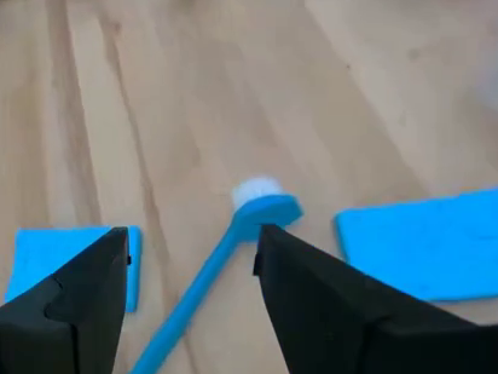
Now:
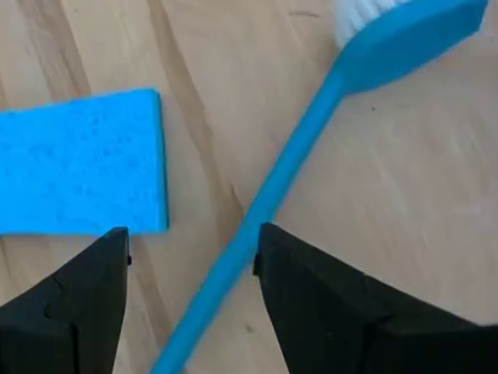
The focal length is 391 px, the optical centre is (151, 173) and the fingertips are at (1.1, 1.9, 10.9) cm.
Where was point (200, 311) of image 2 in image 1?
[151, 356]
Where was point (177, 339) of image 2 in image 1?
out of view
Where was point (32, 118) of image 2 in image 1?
[63, 234]
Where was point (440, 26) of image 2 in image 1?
[275, 211]
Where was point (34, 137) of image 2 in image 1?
[63, 245]
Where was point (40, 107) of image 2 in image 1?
[69, 228]
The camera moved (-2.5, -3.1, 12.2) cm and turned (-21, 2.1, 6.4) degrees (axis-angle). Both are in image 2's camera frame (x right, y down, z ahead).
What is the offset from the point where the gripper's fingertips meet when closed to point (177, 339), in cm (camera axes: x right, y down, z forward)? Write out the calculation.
In image 1: out of view, so can't triangulate
Depth by eye ≈ 15.9 cm
Right of the camera = (x - centre x) · depth / focal length = (177 - 151) · 15.9 / 391 = 1.1 cm
Down from the camera = (y - centre y) · depth / focal length = (339 - 173) · 15.9 / 391 = 6.8 cm
From the fingertips = (right, down, depth) - fingertips = (1.1, 6.8, 15.9) - (1.1, 1.9, 10.9) = (0.0, 4.9, 5.0) cm
If I closed now, would that point be between the fingertips? no
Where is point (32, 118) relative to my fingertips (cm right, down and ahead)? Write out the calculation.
In image 1: (63, 234)
Lens distortion: small
With the camera's turn undone = (63, 234) rotated by (21, -2.1, -6.4) degrees = (46, 100)
Shift in y = 100 - 118 = -18 px
Pixels from centre = 100 - 173 = -73 px
Depth = (focal length · move down - pixels from centre · move ahead) / shift = (391 · (-3.1) - (-73) · 12.2) / (-18) = (-1212.1 - (-890.6)) / (-18) = -321.5 / (-18) = 17.9 cm
Right of the camera = (x - centre x) · depth / focal length = (32 - 151) · 17.9 / 391 = -5.4 cm
Down from the camera = (y - centre y) · depth / focal length = (118 - 173) · 17.9 / 391 = -2.5 cm
From the fingertips = (right, down, depth) - fingertips = (-5.4, -2.5, 17.9) - (1.1, 1.9, 10.9) = (-6.5, -4.4, 7.0) cm
If I closed now, would that point be between the fingertips? no
